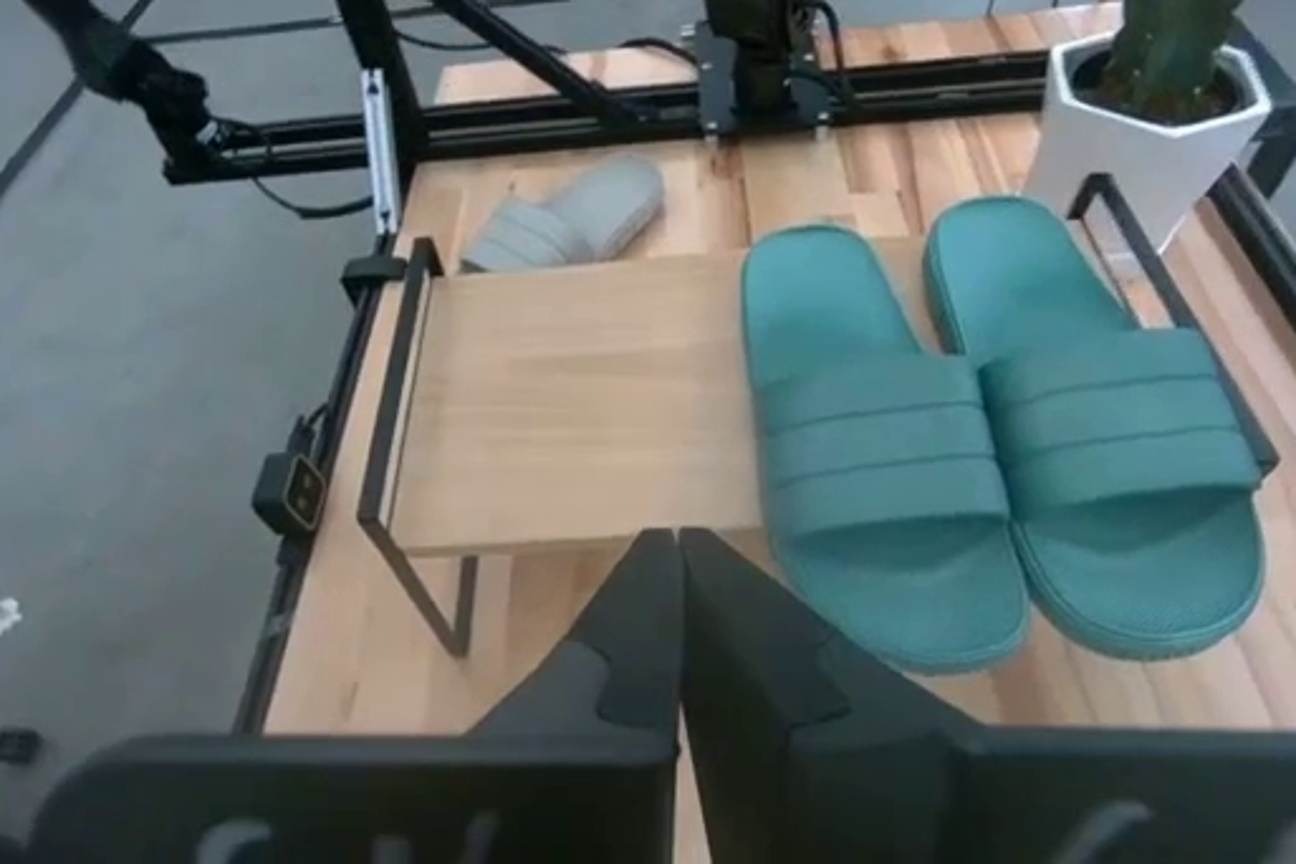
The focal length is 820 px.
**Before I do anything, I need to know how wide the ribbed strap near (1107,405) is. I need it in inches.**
I'd put it at 3.8 in.

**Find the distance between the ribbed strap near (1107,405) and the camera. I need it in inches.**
Somewhere near 13.5 in.

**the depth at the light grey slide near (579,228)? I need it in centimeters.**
The light grey slide near (579,228) sits about 70.6 cm away.

